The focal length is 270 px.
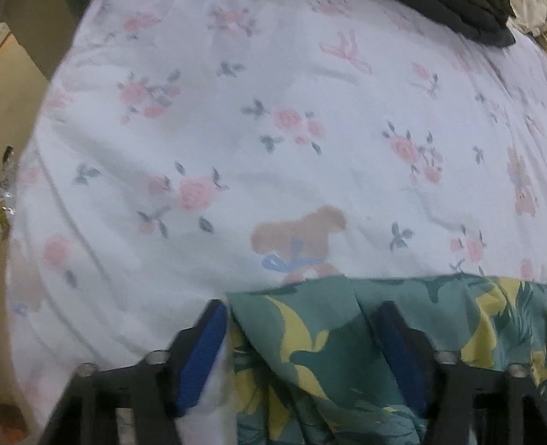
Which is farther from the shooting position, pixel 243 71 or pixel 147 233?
pixel 243 71

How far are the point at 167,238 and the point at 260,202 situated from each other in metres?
0.053

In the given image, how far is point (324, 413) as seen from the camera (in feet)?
0.305

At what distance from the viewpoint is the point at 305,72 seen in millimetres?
174

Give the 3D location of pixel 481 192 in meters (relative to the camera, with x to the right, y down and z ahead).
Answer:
(0.170, -0.027, 0.170)

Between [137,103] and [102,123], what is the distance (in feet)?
0.089

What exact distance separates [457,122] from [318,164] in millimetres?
152

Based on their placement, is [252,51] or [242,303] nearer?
[242,303]

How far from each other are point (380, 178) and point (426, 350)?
114mm

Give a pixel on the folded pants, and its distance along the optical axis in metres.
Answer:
(325, 373), 0.097 metres

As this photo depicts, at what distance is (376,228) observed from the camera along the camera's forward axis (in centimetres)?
14.8

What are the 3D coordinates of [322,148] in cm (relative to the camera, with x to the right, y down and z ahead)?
(2.9, -4.6, 15.8)

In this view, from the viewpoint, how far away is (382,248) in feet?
0.478

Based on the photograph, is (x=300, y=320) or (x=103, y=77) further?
(x=103, y=77)

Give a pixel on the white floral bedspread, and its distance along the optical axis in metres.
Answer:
(256, 140), 0.153 metres

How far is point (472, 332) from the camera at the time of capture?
4.39 inches

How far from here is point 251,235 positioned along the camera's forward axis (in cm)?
13.7

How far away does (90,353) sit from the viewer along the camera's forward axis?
10.4 cm

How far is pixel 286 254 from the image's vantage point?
0.137 metres
